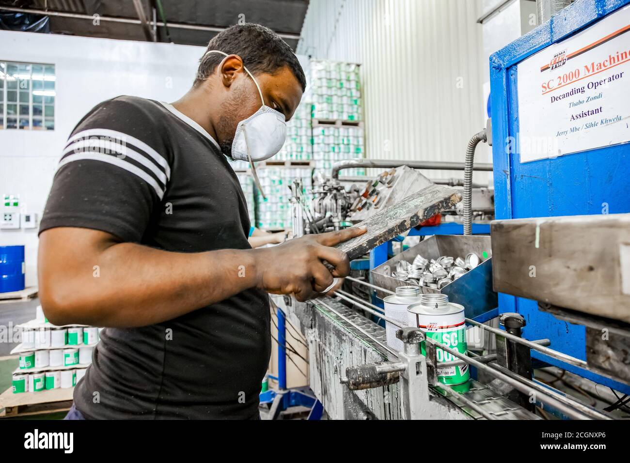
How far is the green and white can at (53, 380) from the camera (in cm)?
349.6
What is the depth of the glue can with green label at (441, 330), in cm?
93.7
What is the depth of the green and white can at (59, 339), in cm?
352.1
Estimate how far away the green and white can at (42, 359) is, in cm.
349.4
